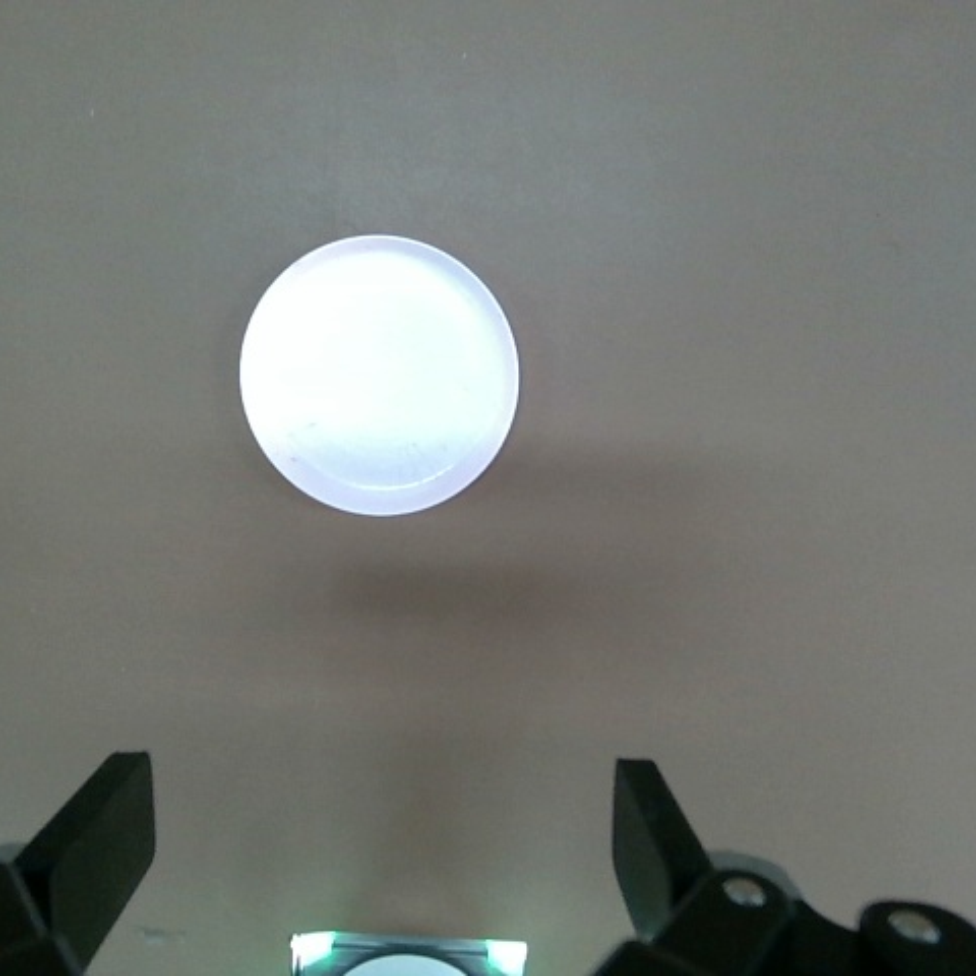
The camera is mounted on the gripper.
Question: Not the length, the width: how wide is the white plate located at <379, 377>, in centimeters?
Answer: About 18.6 cm.

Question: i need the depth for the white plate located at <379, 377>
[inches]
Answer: About 21.0 in.

